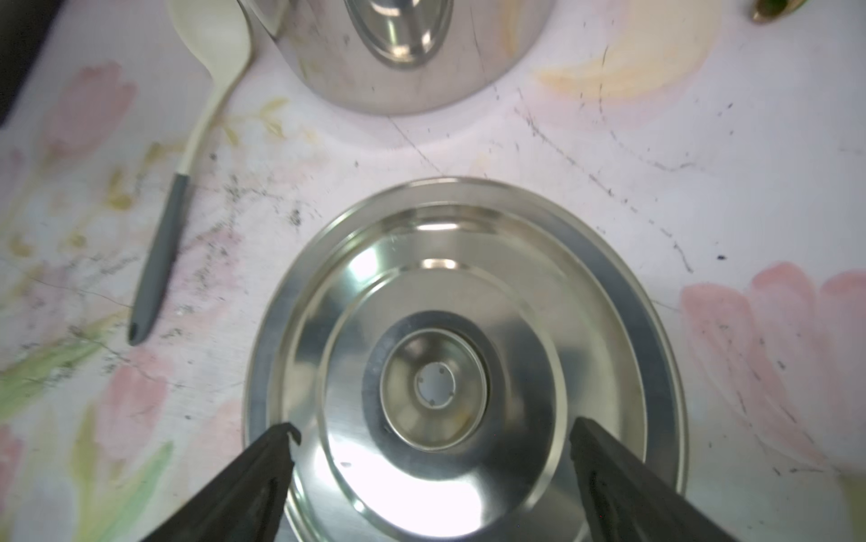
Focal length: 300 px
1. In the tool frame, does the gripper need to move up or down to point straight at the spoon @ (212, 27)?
up
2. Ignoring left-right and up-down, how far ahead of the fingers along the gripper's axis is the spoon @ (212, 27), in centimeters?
~29.1 centimeters
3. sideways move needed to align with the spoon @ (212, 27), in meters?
0.212 meters to the left
